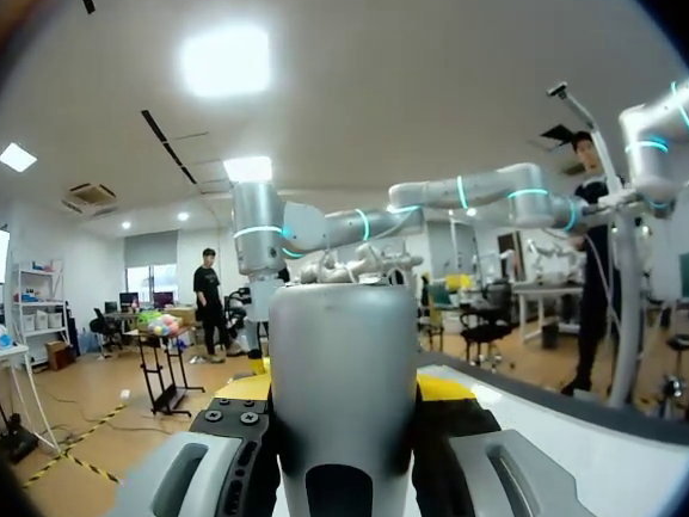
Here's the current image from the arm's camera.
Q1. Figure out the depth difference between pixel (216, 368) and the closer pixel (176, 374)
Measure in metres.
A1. 0.57m.

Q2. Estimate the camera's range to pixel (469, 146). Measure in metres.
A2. 2.80m.

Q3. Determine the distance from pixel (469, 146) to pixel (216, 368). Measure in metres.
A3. 4.53m.

